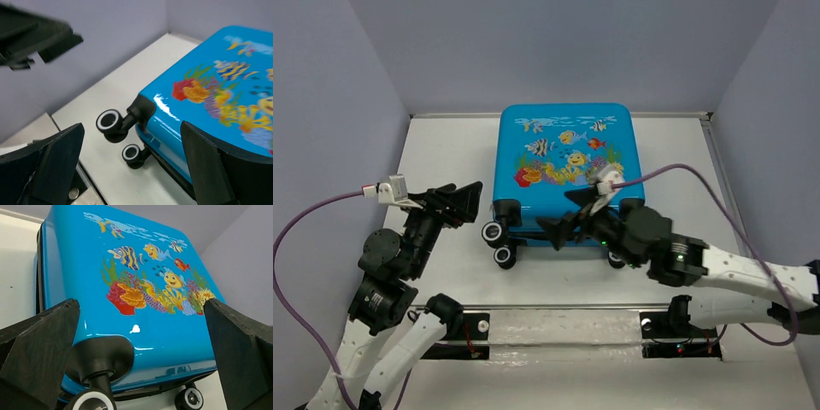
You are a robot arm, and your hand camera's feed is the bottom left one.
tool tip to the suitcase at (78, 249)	252 millimeters
